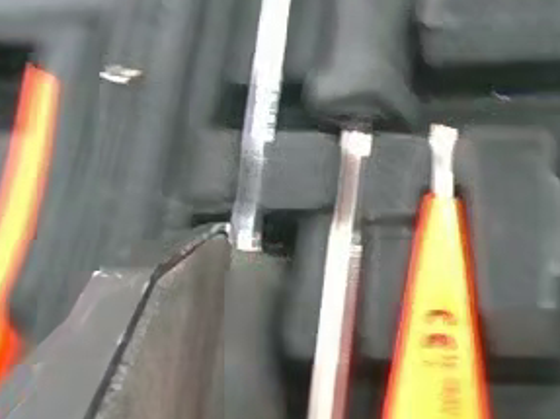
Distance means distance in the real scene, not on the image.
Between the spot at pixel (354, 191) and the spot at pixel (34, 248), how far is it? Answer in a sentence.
The actual distance between the spot at pixel (34, 248) and the spot at pixel (354, 191) is close to 6.8 centimeters.
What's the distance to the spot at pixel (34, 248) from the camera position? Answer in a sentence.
In camera coordinates, the spot at pixel (34, 248) has a depth of 17.2 centimeters.
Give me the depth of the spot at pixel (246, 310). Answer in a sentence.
Measured from the camera, the spot at pixel (246, 310) is 15.9 centimeters away.
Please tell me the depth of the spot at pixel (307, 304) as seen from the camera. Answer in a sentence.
The spot at pixel (307, 304) sits 15.9 centimeters from the camera.
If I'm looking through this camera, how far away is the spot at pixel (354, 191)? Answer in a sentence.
The range from the camera to the spot at pixel (354, 191) is 16.5 centimeters.
